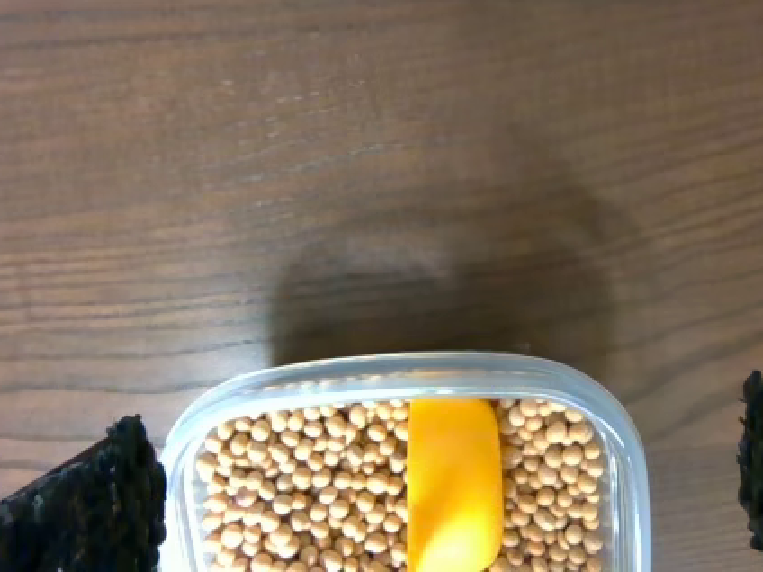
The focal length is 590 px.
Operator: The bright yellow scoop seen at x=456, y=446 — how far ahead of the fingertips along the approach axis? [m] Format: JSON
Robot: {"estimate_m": 0.072}
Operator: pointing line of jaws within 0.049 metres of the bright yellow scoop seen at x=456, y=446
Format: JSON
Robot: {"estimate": false}
